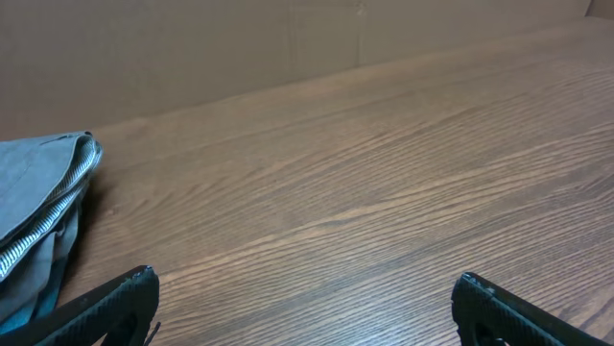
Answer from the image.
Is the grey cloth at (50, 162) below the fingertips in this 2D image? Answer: no
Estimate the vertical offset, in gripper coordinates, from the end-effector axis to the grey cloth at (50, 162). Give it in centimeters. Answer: 5.0 cm down
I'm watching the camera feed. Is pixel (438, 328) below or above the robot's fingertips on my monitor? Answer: below
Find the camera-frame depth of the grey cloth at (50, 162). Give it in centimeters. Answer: 29.9 cm
